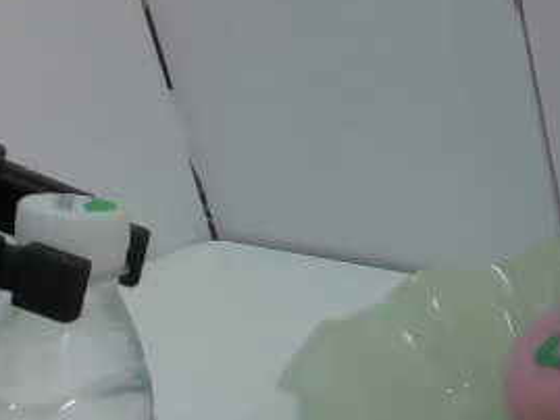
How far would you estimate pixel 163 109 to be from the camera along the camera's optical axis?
38.10 inches

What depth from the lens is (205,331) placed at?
0.801m

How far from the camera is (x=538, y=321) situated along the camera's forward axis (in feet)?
1.795

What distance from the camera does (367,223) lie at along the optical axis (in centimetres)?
82.0

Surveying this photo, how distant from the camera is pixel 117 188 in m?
0.959

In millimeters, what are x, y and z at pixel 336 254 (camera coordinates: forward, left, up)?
(867, -38, -31)

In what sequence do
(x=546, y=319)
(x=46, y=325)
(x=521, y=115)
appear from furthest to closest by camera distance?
(x=521, y=115) → (x=546, y=319) → (x=46, y=325)

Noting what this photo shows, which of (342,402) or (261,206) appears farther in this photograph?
(261,206)

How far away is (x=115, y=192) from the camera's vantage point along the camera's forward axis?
958mm

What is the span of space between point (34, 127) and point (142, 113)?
0.081 meters

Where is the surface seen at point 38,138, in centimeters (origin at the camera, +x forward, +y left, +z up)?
(92.3, 16.8, 5.0)

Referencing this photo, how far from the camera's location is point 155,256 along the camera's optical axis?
0.987 meters

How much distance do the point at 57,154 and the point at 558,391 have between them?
0.517 m

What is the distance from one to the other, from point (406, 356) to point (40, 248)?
248 mm

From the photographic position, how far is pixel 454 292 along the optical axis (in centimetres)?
59.9

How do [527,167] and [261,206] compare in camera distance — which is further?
[261,206]

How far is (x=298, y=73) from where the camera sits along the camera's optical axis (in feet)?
2.688

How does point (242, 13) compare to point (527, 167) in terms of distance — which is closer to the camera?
point (527, 167)

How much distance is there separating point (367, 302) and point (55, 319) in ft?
1.356

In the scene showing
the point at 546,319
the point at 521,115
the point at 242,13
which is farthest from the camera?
the point at 242,13

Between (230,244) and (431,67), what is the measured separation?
0.324m

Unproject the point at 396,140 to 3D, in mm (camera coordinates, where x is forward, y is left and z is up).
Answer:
(760, -70, 42)

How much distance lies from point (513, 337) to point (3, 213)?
266 millimetres
